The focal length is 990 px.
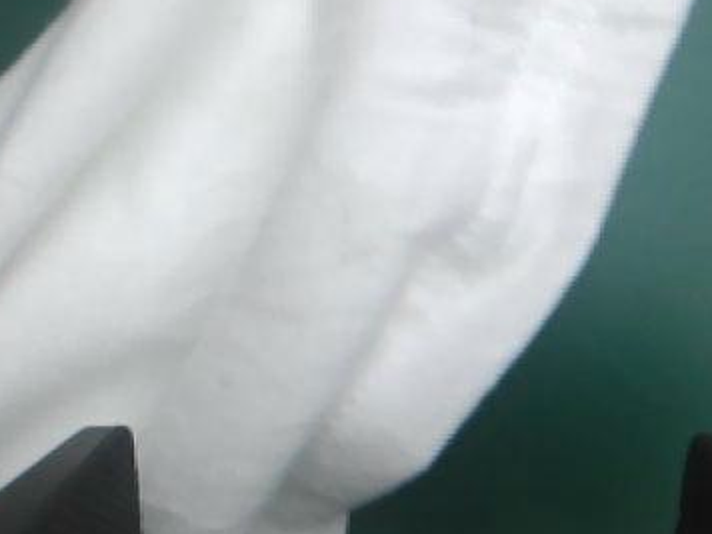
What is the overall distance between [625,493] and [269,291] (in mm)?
61

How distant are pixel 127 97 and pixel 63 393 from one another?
4.3cm

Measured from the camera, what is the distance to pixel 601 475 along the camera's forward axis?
147 millimetres

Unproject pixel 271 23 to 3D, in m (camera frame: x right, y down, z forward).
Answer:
(-0.012, -0.034, 0.138)

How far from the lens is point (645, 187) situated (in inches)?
5.57

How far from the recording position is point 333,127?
0.136 meters

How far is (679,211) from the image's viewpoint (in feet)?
0.464

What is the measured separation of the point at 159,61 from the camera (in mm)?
141

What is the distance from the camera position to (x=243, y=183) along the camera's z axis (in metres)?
0.140

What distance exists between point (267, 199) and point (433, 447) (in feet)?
0.141

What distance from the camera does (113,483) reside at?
0.112m

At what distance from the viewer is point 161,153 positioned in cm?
13.8

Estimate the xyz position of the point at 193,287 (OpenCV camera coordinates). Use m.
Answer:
(-0.023, 0.003, 0.141)

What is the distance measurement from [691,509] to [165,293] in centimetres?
7.5
